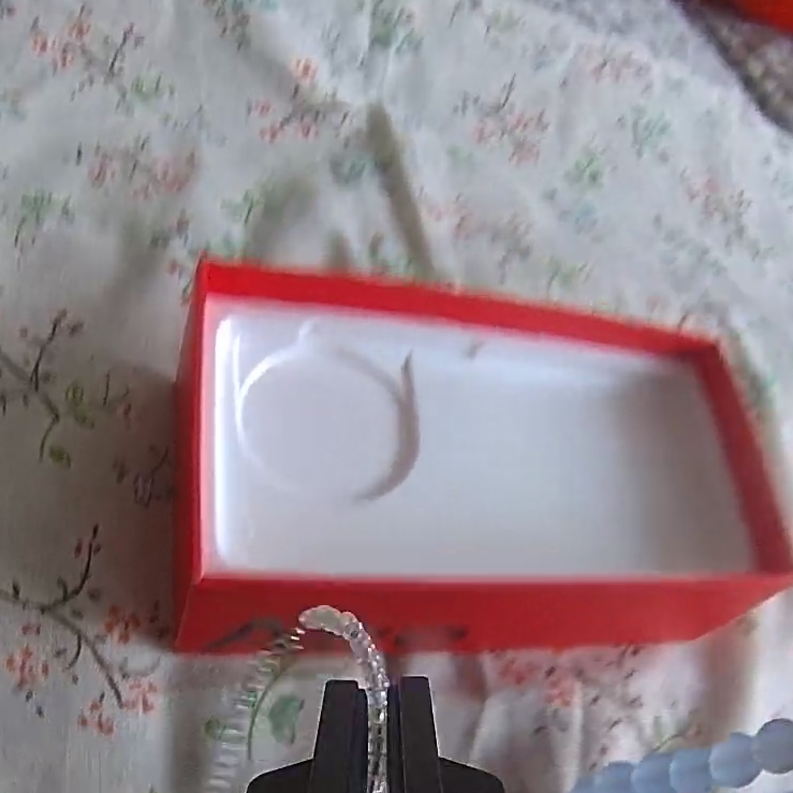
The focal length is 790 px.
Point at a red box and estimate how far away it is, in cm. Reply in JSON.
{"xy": [453, 522], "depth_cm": 21.3}
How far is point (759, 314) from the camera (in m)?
0.393
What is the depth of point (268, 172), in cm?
32.3
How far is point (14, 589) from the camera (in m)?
0.192
